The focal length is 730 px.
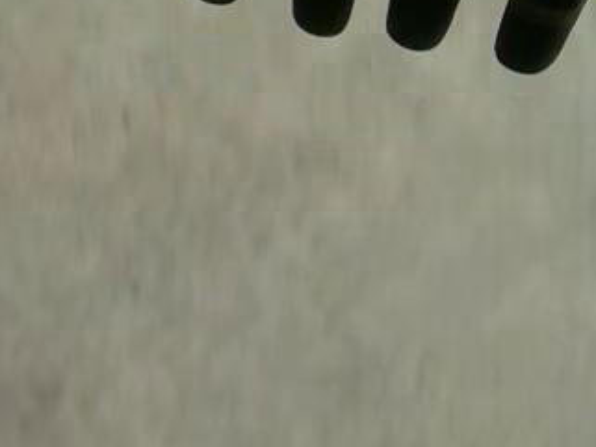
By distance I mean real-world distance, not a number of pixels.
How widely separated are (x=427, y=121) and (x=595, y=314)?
10.40 inches

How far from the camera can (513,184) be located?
71.2 centimetres

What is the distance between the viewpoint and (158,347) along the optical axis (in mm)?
589

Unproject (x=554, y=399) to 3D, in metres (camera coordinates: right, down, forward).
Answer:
(0.248, 0.174, 0.745)

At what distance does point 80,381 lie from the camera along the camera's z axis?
1.854 feet

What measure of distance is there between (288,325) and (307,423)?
0.301 ft

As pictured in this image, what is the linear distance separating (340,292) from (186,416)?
6.76 inches

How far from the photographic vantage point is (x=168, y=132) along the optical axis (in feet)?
1.92

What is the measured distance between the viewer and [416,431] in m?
0.69

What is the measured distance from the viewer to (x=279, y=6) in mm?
615

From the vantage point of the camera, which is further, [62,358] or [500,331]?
[500,331]

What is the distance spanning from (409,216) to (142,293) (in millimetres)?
248

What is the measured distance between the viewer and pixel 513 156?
2.329ft

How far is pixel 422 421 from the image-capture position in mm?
690

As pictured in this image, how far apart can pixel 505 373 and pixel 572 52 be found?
302 millimetres

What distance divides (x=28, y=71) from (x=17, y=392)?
9.80 inches

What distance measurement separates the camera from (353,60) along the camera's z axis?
644mm

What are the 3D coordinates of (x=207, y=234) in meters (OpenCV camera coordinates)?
(-0.075, 0.009, 0.601)

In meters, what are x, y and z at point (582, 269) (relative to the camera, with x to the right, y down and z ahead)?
(0.269, 0.047, 0.748)

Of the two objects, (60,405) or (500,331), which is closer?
(60,405)

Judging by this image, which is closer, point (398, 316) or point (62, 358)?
point (62, 358)
